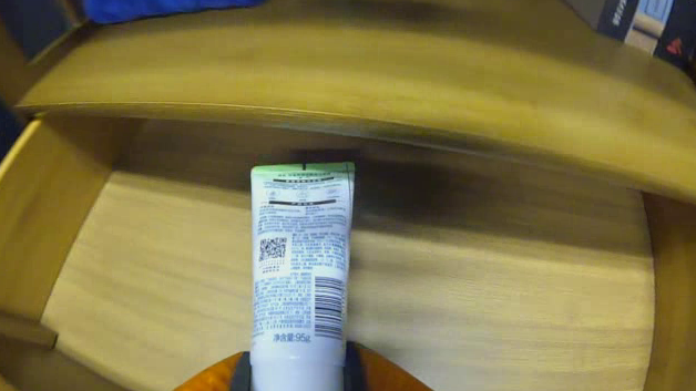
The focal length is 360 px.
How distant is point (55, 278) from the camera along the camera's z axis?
226 mm

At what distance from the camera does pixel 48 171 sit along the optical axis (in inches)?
8.17

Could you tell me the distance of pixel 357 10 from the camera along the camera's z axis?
0.245 metres

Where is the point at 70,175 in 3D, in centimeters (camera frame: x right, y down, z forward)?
(-22.4, -2.2, 23.4)

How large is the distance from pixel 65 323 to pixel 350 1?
37.5 cm

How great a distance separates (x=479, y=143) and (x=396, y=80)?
6.2 cm

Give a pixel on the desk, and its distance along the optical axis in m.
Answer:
(378, 65), 0.200 m

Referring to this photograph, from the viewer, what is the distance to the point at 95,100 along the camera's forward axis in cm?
18.5

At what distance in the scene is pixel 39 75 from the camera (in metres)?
0.194

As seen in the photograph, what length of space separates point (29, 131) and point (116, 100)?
0.090 metres

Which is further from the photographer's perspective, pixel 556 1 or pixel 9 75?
pixel 556 1

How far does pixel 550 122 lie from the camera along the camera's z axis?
17.4 cm

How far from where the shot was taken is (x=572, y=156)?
0.530ft

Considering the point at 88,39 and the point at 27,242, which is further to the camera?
the point at 88,39

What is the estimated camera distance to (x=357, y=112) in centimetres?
17.6

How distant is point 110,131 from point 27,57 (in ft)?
0.383

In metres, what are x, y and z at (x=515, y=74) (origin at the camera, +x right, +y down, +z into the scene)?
(0.107, -0.086, 0.199)

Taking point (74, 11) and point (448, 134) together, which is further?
point (74, 11)

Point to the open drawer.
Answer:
(467, 298)
